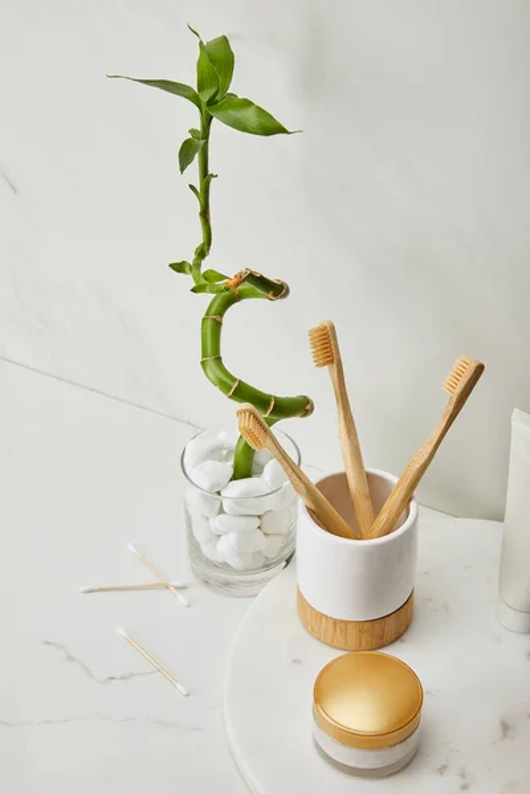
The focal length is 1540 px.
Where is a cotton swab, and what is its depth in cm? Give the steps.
Pixel: (129, 586)
Edge pixels: (80, 589), (184, 585)
Size in pixels = sqrt((184 - 80)**2 + (589 - 585)**2) = 104 px
Real size ~ 7.5 cm
Depth = focal length * real size / size in pixels = 1540 * 7.5 / 104 = 111.1 cm
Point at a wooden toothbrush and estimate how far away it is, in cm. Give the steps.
Pixel: (346, 424)
Edge pixels: (322, 323), (367, 535)
Size in pixels = sqrt((367 - 322)**2 + (535 - 323)**2) = 217 px
Real size ~ 14.4 cm
Depth = focal length * real size / size in pixels = 1540 * 14.4 / 217 = 102.2 cm
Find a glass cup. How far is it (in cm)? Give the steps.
Pixel: (237, 520)
Edge pixels: (227, 428), (245, 596)
Size in pixels = sqrt((245 - 227)**2 + (596 - 428)**2) = 169 px
Real size ~ 11.9 cm
Depth = focal length * real size / size in pixels = 1540 * 11.9 / 169 = 108.4 cm
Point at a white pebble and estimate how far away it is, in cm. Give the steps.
Pixel: (247, 496)
Edge pixels: (223, 500), (270, 494)
Size in pixels = sqrt((270 - 223)**2 + (500 - 494)**2) = 47 px
Real size ~ 3.3 cm
Depth = focal length * real size / size in pixels = 1540 * 3.3 / 47 = 108.1 cm
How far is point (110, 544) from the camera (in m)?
1.148
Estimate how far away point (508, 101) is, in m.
0.983
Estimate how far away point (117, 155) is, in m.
1.196
